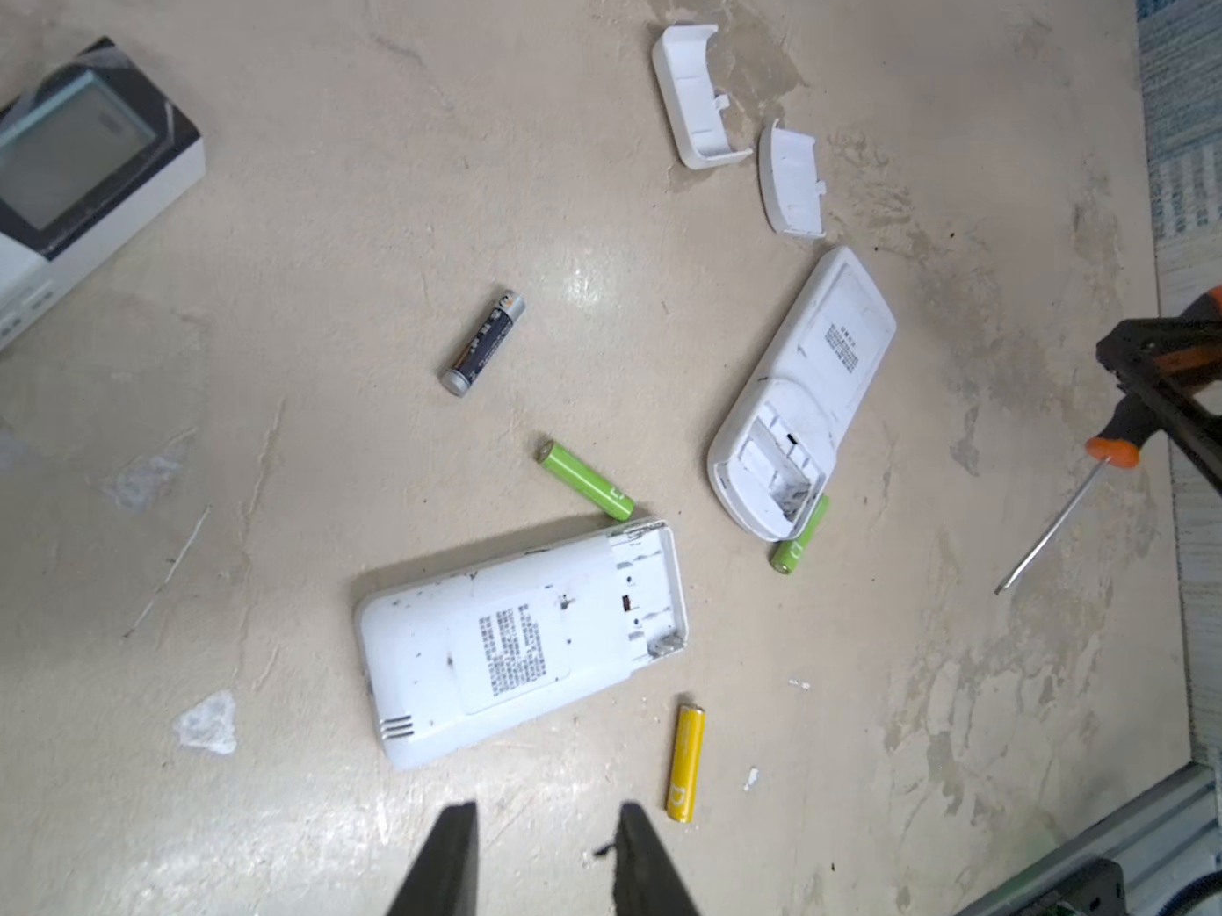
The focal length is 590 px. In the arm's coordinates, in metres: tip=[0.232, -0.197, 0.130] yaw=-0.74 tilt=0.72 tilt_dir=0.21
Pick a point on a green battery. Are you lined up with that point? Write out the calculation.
Green battery: at (567, 467)
Where the gripper would land if lowered vertically: (538, 840)
Gap right in the image: about 0.066 m
Gap up in the image: about 0.076 m
Image right, in the arm's axes = (cos(yaw), sin(yaw)) = (cos(-0.74), sin(-0.74)) = (0.738, -0.674)
Image up, in the arm's axes = (-sin(yaw), cos(yaw)) = (0.674, 0.738)
Move = gap right * image right + gap up * image up = 0.066 * (0.738, -0.674) + 0.076 * (0.674, 0.738) = (0.100, 0.012) m
Target = tip + move = (0.232, -0.197) + (0.100, 0.012) = (0.332, -0.185) m
Distance to move = sqrt(0.100^2 + 0.012^2) = 0.101 m
Lined up (within 0.02 m)? 0.101 >= 0.02, so no
